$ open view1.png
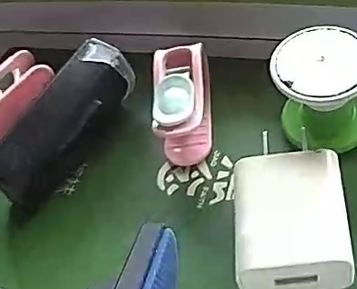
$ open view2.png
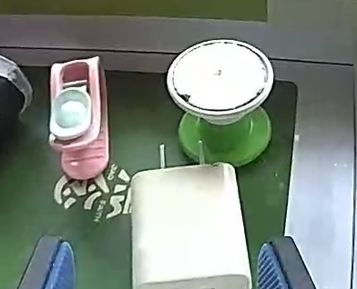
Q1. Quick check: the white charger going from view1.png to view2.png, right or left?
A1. left

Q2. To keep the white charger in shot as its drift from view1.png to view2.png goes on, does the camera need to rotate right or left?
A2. left

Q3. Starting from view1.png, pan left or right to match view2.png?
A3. right

